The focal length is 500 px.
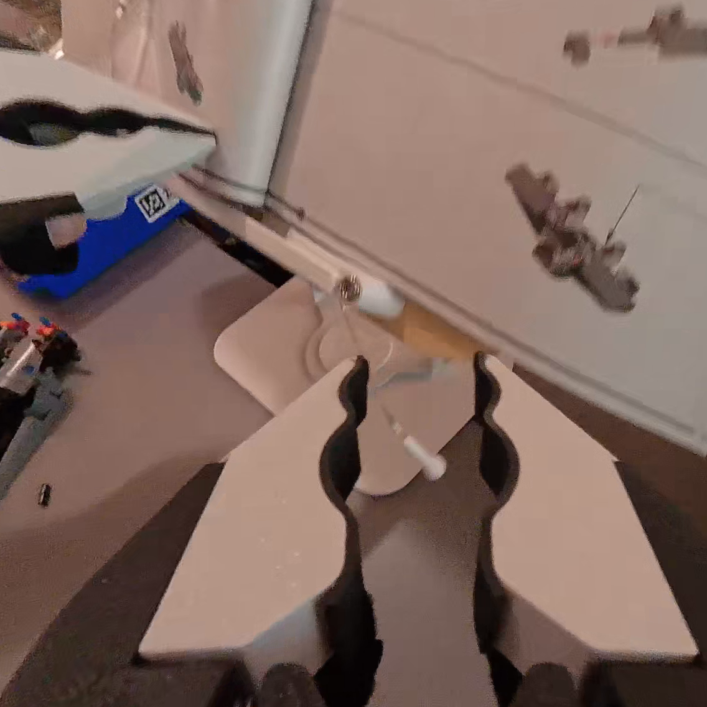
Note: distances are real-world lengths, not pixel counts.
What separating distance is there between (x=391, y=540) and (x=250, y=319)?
0.799 feet

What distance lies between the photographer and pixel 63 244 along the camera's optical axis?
10.27 inches

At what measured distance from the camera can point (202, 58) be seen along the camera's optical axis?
25.5 centimetres

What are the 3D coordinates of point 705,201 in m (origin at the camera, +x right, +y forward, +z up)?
(0.123, 0.165, 0.052)

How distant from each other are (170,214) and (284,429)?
54.0cm

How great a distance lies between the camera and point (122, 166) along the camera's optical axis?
9.27 inches

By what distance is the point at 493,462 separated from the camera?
0.333 feet

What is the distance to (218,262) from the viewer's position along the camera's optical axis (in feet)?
1.773

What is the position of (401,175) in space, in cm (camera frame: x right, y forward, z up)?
(2.3, 22.0, 7.3)

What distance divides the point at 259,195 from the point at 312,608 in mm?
229

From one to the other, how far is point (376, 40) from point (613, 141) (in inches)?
4.26

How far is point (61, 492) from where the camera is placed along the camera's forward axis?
408mm

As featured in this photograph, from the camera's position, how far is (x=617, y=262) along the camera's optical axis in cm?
17.6

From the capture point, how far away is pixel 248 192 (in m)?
0.259

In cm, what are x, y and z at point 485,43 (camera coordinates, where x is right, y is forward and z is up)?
(5.1, 19.6, 11.4)

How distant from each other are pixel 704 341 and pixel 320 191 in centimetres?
17.5

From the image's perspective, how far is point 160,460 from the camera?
1.337 ft
